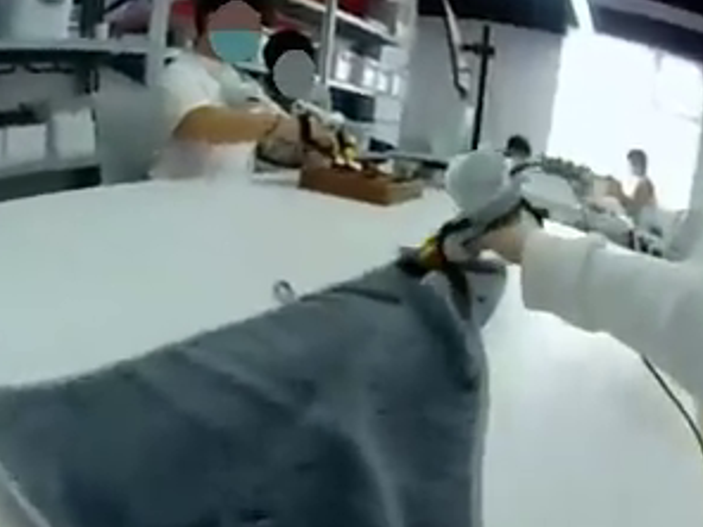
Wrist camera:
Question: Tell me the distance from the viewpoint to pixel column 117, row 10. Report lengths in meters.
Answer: 2.590

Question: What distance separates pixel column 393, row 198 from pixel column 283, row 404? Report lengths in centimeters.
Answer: 102.7

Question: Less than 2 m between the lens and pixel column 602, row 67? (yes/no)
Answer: no

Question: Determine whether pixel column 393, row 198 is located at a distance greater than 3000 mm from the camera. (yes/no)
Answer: no

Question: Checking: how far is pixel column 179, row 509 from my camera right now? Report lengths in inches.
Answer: 8.4

